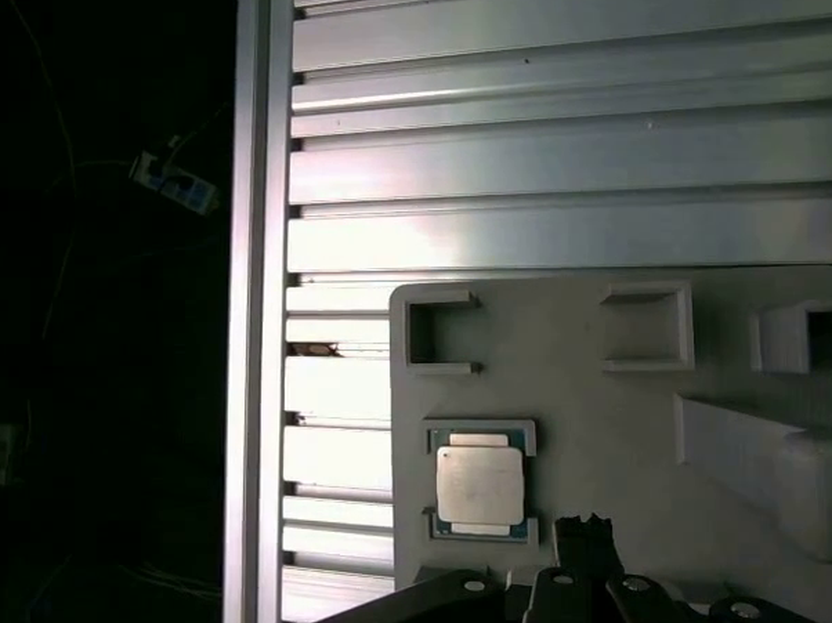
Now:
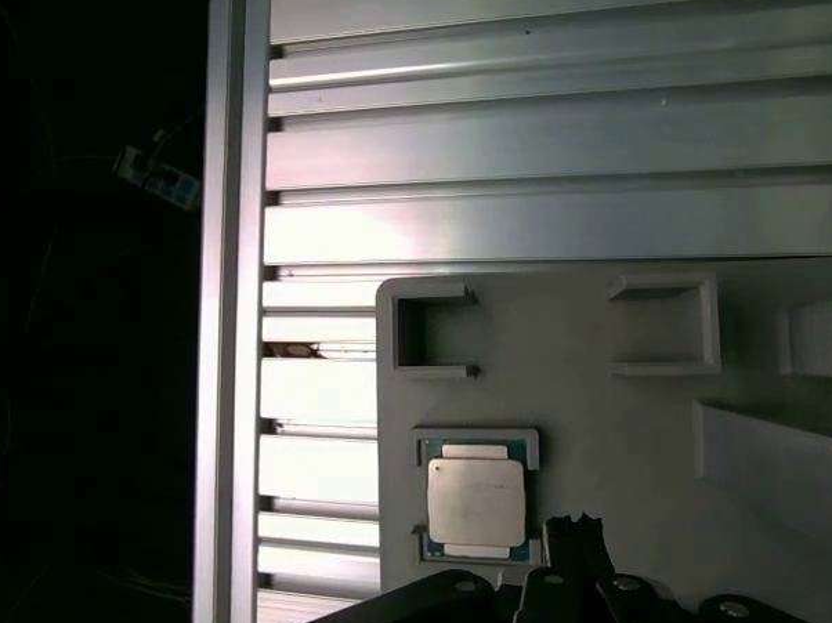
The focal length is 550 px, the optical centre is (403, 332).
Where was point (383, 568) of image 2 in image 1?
[396, 546]
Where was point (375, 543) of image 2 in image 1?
[389, 524]
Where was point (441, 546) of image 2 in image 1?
[449, 525]
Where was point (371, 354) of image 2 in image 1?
[385, 353]
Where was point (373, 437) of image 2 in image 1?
[387, 427]
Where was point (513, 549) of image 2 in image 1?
[513, 526]
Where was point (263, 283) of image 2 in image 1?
[286, 289]
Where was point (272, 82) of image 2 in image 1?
[295, 106]
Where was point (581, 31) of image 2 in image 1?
[575, 60]
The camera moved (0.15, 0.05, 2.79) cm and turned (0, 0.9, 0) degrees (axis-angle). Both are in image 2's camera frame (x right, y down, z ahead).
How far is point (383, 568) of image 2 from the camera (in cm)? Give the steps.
Match in image 1: (396, 546)
Lens distortion: small
With the camera's turn undone = (396, 546) rotated by (0, -0.9, 0) degrees = (387, 546)
Disparity in y = 546 − 568 = -22 px
Pixels from centre = 546 − 332 = 214 px
Depth = (focal length × move down − pixels from centre × move ahead) ÷ disparity = (550 × 0.05 − 214 × 2.79) ÷ (-22) = (27.5 − 597.06) ÷ (-22) = -569.56 ÷ (-22) = 25.9 cm
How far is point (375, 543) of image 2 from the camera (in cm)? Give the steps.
Match in image 1: (389, 524)
Lens distortion: small
With the camera's turn undone = (389, 524) rotated by (0, -0.9, 0) degrees = (380, 524)
Disparity in y = 524 − 543 = -19 px
Pixels from centre = 524 − 332 = 192 px
Depth = (focal length × move down − pixels from centre × move ahead) ÷ disparity = (550 × 0.05 − 192 × 2.79) ÷ (-19) = (27.5 − 535.68) ÷ (-19) = -508.18 ÷ (-19) = 26.7 cm
